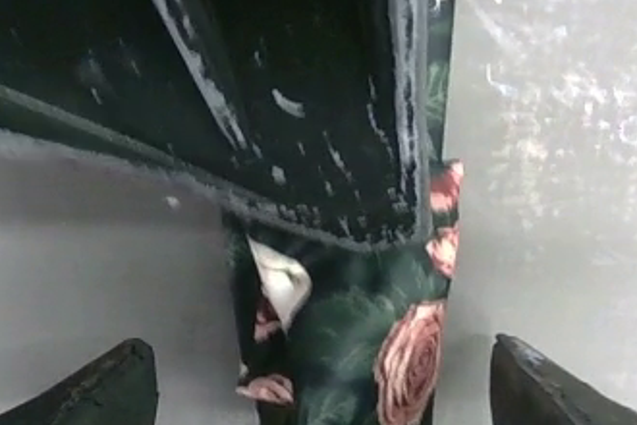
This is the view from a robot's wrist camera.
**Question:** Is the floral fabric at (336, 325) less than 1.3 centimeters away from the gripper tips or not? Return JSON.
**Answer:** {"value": false}

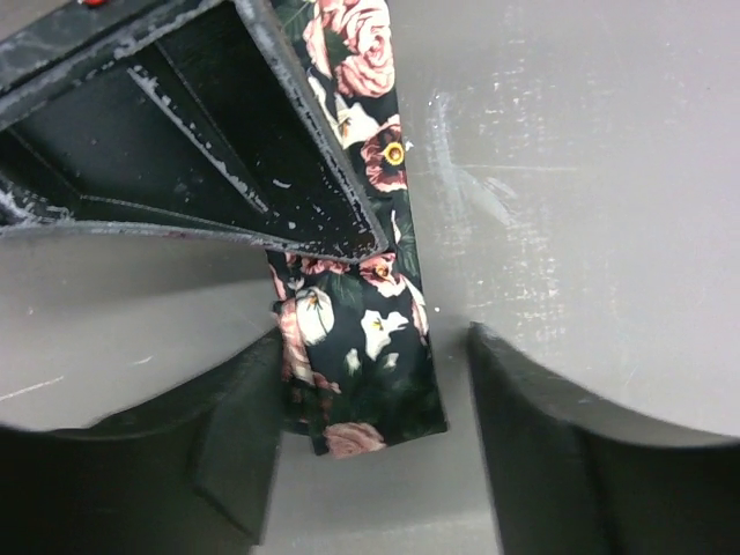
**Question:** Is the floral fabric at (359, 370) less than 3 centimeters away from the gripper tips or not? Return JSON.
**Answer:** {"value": true}

